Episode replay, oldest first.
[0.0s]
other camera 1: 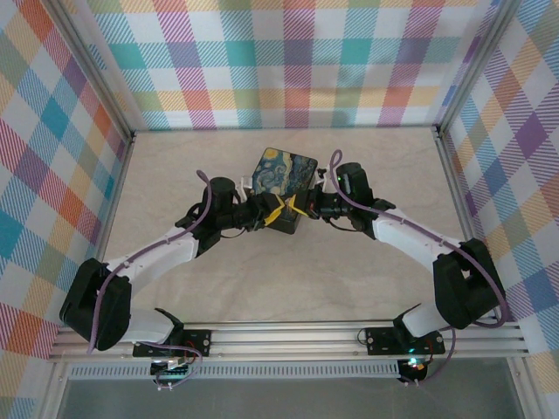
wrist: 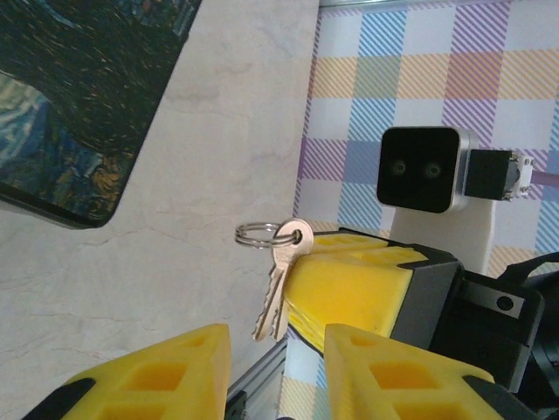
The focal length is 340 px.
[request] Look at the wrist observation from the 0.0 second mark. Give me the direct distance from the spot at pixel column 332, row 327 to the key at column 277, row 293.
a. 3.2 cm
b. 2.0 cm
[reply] a.
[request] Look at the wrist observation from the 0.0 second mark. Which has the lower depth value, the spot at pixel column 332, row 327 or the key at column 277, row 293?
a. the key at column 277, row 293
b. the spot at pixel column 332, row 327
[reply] b.
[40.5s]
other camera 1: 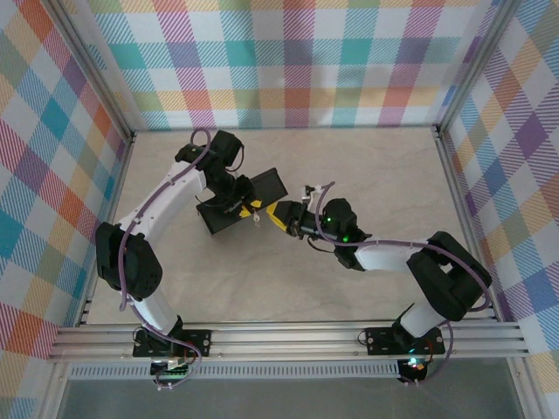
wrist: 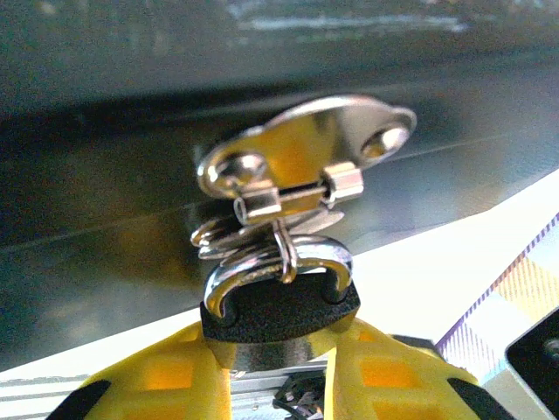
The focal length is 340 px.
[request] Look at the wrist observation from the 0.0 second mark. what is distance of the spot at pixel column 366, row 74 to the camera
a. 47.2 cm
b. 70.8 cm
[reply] b.
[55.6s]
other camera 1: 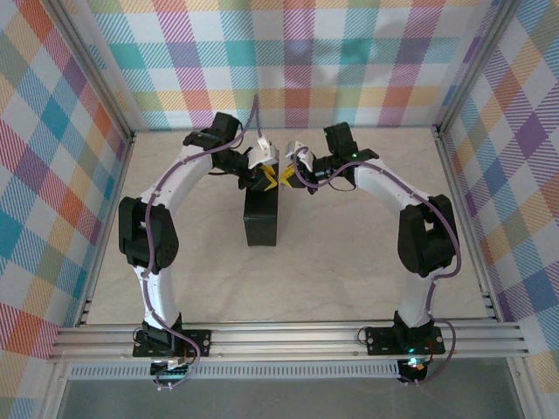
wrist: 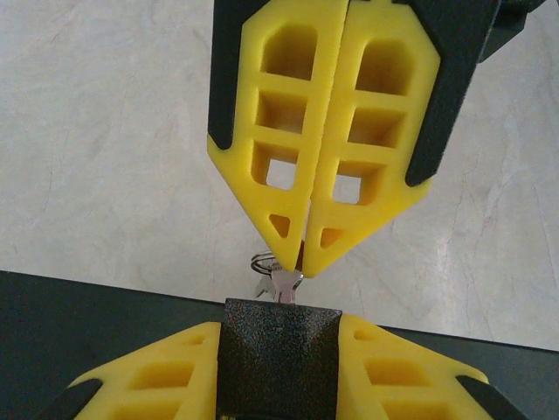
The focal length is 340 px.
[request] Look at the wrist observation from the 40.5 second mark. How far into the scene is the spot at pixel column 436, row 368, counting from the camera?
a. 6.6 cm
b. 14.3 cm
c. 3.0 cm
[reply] a.
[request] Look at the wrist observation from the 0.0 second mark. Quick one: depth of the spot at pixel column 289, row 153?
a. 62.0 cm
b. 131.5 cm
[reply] a.
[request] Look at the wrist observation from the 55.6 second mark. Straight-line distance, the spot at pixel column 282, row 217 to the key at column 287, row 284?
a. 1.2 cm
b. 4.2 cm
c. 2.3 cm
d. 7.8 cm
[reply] c.
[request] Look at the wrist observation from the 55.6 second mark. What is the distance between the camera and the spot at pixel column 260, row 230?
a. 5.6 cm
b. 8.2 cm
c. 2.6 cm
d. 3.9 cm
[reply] b.
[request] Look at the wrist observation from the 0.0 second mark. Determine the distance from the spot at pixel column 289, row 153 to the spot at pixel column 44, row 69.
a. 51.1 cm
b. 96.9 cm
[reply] a.
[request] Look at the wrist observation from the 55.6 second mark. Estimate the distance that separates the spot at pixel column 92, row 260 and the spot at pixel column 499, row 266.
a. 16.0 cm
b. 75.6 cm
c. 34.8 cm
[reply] c.
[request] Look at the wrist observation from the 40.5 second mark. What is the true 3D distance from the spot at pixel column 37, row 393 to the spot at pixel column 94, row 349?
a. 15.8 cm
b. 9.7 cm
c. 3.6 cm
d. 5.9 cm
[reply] d.
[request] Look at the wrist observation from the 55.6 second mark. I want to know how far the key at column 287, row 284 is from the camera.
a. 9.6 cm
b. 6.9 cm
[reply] a.
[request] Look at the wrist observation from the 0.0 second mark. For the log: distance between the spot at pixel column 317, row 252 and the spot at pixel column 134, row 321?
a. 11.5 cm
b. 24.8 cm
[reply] b.
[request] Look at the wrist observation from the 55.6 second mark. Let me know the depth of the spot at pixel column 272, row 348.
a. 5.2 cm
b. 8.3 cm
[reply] b.
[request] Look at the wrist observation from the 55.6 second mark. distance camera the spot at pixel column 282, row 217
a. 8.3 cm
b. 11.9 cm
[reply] a.
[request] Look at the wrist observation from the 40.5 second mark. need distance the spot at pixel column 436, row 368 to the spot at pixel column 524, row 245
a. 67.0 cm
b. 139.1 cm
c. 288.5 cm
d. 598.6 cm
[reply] a.
